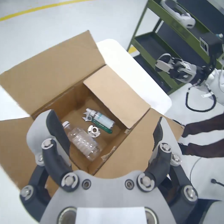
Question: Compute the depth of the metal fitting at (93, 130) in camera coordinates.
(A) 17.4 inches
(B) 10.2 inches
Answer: A

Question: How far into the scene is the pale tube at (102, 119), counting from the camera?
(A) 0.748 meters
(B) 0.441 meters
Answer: B

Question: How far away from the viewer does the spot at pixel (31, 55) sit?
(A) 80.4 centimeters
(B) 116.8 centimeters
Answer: B

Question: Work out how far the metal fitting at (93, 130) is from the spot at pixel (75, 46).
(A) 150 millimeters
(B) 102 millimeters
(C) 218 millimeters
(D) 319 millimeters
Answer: D

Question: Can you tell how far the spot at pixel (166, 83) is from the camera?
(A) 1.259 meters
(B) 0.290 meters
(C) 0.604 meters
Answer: A

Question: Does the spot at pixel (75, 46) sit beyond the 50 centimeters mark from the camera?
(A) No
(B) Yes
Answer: A

